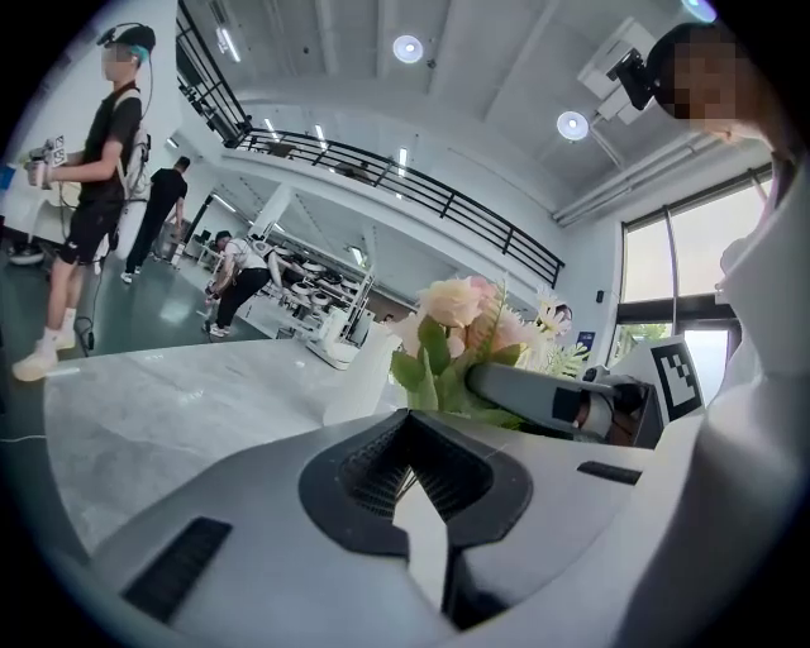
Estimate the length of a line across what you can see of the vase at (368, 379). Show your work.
Physical size ≈ 8.1 cm
Endpoints: (348, 369), (384, 388)
Size in the image = √((384 - 348)² + (388 - 369)²) = 41 px
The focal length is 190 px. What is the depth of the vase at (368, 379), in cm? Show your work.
Depth = focal length · physical size / size in the image = 190 · 8.1 / 41 = 37.5 cm
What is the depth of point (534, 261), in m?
3.27
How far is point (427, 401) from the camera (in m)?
0.13
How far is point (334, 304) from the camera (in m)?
2.97
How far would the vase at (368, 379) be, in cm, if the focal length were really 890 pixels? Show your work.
Depth = focal length · physical size / size in the image = 890 · 8.1 / 41 = 175.8 cm
